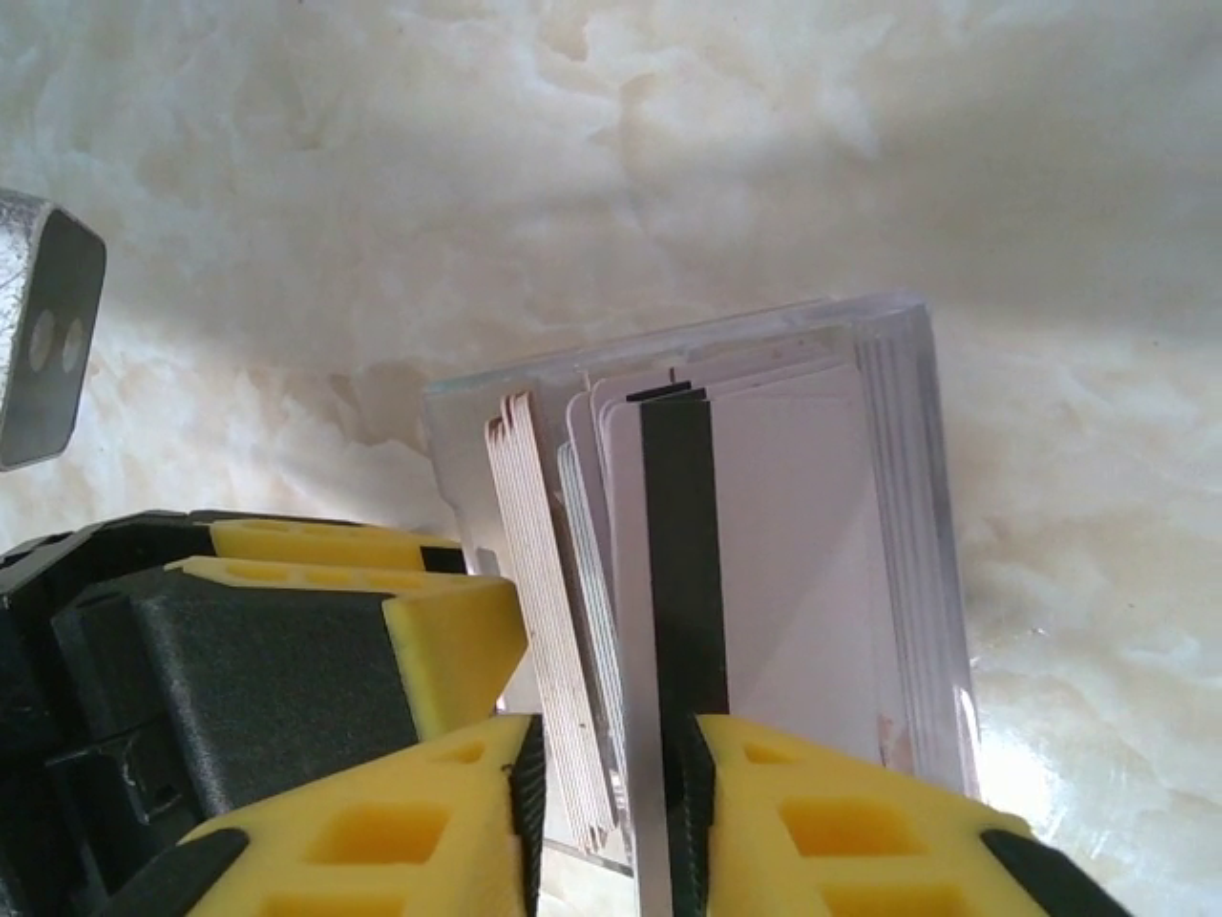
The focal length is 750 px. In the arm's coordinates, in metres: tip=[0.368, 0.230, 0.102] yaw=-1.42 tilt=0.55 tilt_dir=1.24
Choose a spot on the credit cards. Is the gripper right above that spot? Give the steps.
Credit cards: pixel (766, 554)
Where the gripper would land: (634, 731)
Gap right in the picture ≈ 0.011 m
Gap up in the picture ≈ 0.020 m
Picture right, in the arm's axes = (cos(yaw), sin(yaw)) = (cos(-1.42), sin(-1.42)) = (0.150, -0.989)
Picture up, in the arm's axes = (-sin(yaw), cos(yaw)) = (0.989, 0.150)
Move = gap right × picture right + gap up × picture up = 0.011 × (0.150, -0.989) + 0.020 × (0.989, 0.150) = (0.021, -0.008) m
Goal = tip + move = (0.368, 0.230) + (0.021, -0.008) = (0.389, 0.222) m
Distance to move = √(0.021² + (-0.008)²) = 0.022 m
Lined up (within 0.02 m)? 0.022 ≥ 0.02, so no
